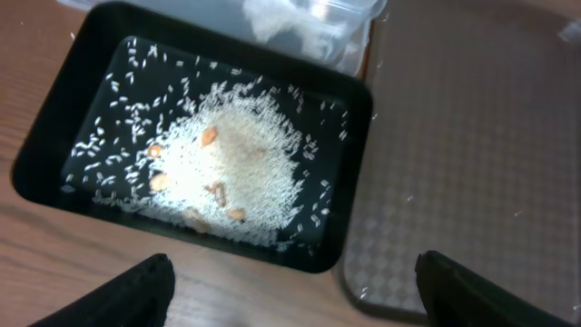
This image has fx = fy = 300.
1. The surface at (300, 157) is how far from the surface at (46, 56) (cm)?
27.1 cm
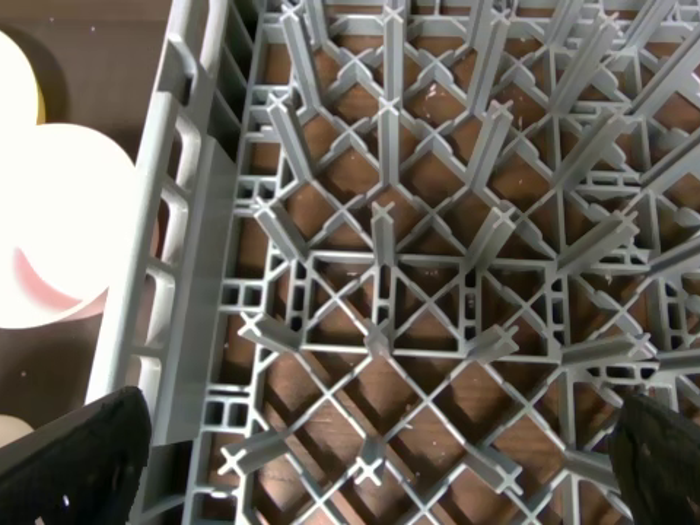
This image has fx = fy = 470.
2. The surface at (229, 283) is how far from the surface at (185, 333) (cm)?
4.6 cm
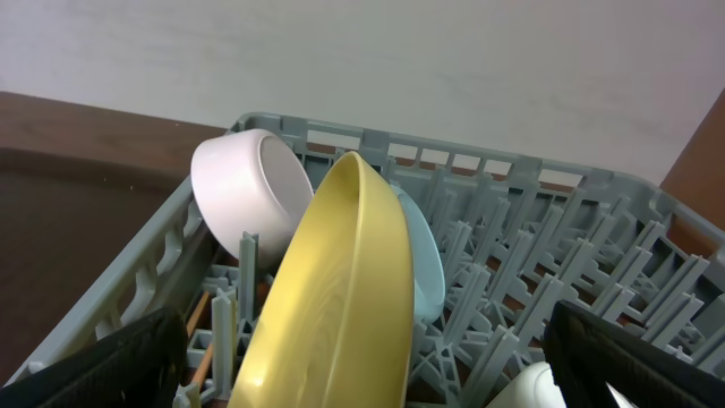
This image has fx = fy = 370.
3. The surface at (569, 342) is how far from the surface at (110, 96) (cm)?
70.0 cm
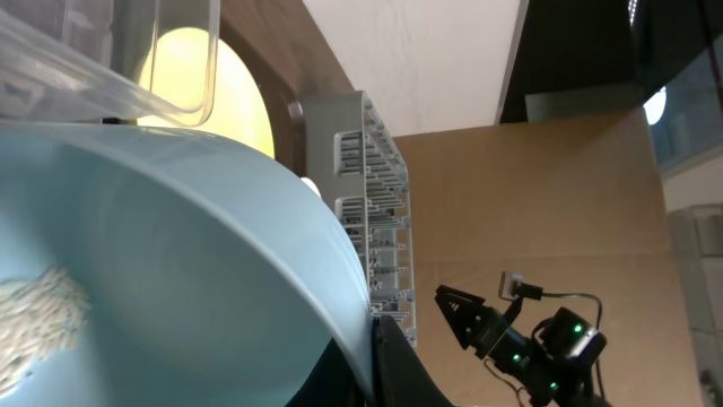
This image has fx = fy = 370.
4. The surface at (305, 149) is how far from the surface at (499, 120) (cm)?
78.5 cm
